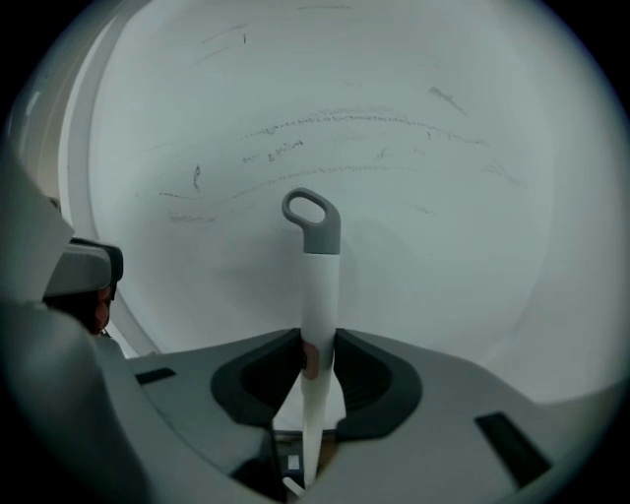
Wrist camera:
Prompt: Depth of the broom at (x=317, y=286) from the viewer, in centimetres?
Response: It's about 8 centimetres away.

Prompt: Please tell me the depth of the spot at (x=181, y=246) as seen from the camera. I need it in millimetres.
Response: 117 millimetres, roughly.

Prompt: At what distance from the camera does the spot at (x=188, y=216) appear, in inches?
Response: Maybe 4 inches.

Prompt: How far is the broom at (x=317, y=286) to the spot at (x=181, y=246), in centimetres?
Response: Around 14 centimetres, point to point.

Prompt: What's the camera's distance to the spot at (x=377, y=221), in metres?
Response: Depth: 0.11 metres.

